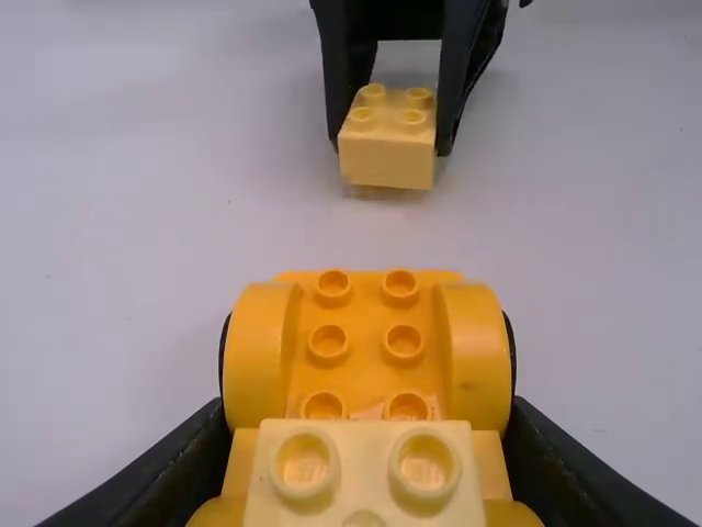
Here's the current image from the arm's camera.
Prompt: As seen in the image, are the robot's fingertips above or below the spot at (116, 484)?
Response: Above.

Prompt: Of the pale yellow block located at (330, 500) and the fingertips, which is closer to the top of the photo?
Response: The fingertips.

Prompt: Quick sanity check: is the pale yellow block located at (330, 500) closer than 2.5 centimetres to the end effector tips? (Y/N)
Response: N.

